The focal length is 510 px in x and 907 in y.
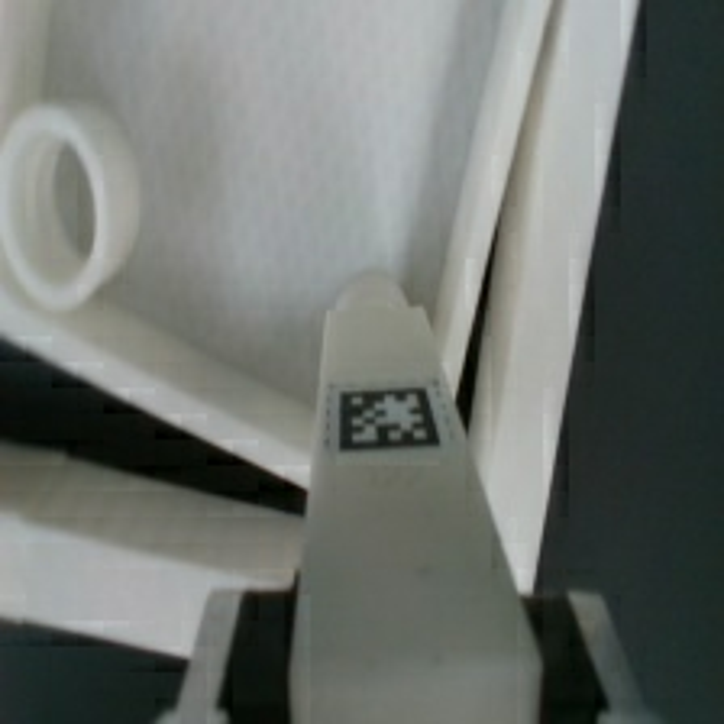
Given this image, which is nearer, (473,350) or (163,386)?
(163,386)

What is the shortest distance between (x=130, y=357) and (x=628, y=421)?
0.600 ft

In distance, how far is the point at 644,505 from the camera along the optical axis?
20.6 centimetres

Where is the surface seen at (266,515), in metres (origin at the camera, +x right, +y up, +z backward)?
(-0.038, -0.034, -0.195)

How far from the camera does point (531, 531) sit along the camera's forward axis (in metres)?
0.175

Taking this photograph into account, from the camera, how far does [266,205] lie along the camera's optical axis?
17.8 centimetres

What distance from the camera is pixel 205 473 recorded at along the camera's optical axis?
7.79 inches

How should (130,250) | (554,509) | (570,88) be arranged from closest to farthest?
1. (570,88)
2. (130,250)
3. (554,509)

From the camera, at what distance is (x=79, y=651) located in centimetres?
20.7

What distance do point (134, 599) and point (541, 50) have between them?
16.6cm

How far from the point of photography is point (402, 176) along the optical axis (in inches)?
7.03

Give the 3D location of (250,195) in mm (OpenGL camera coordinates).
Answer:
(-41, 31, -177)

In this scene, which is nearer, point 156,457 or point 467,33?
point 467,33

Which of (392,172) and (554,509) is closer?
(392,172)

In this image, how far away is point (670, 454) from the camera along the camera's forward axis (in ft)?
0.665

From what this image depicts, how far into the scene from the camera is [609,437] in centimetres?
20.1

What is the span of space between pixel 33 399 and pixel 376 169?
5.35 inches

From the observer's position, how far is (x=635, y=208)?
0.611 ft

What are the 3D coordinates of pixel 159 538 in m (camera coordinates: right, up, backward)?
(-0.072, -0.035, -0.177)

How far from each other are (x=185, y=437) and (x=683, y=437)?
19.4cm

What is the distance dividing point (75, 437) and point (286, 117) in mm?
106

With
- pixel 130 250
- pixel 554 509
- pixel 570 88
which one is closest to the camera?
pixel 570 88

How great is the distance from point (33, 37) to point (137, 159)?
38mm
